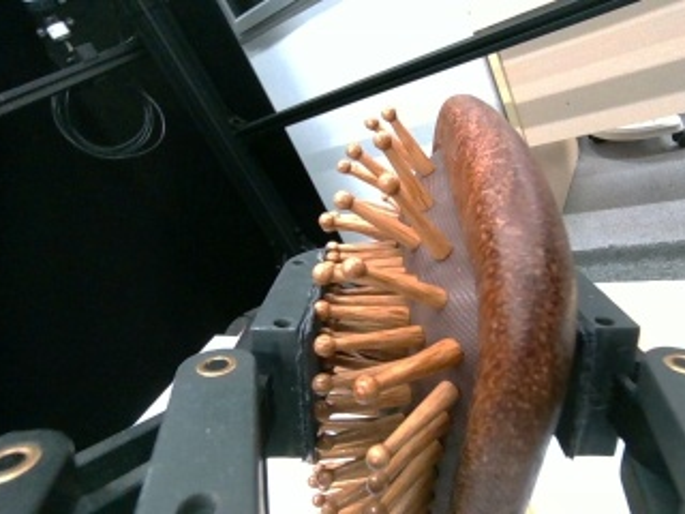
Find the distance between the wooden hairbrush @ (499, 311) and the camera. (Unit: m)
0.06
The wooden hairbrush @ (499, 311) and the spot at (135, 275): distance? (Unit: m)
1.41
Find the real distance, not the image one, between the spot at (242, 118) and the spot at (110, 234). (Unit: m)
0.48
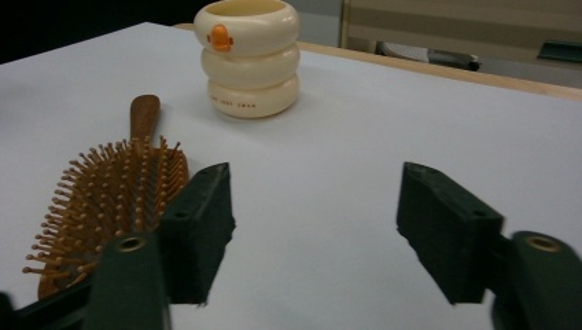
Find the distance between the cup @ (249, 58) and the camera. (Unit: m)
0.27
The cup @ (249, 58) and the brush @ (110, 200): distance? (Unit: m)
0.17
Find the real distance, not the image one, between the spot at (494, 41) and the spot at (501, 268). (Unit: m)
1.45
